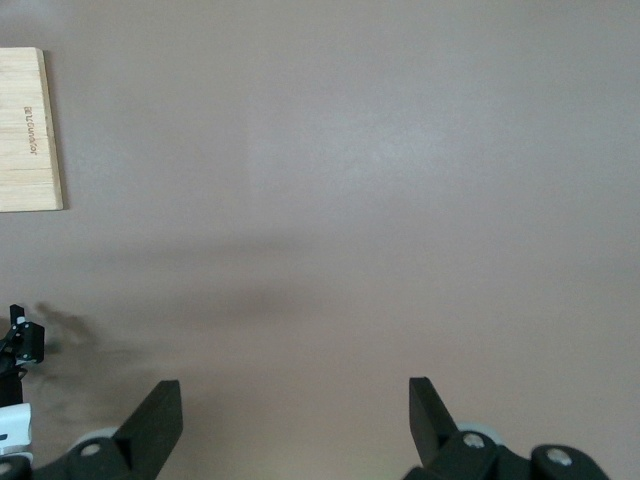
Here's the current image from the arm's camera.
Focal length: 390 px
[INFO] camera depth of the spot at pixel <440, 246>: 0.629 m
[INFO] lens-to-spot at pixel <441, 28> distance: 0.578 m
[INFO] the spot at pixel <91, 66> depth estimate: 0.579 m
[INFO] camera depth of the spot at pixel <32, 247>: 0.619 m
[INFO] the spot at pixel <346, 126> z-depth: 0.599 m
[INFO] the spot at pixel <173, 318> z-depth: 0.641 m
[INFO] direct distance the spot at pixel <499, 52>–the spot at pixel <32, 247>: 0.796 m
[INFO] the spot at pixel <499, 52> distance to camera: 0.584 m
